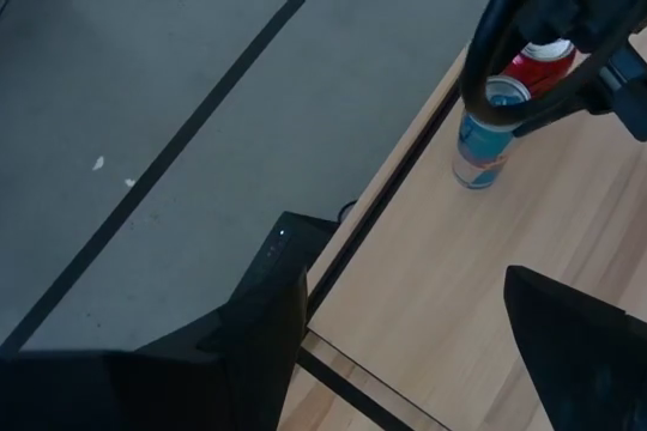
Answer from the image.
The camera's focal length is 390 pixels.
Query: If you swept your gaze across the photo from one side edge to the other, which edge, right or left, should you start from to reach the red can at pixel column 542, row 64 as early as possible?
Result: right
Query: In the camera image, with column numbers increasing leftward, does the blue can at pixel column 483, row 138 have a smaller or larger column number than the gripper?
Result: smaller
Query: To bring the blue can at pixel column 483, row 138 and the gripper together by moving only the gripper, which way should it go in the camera view: right or left?
Result: right
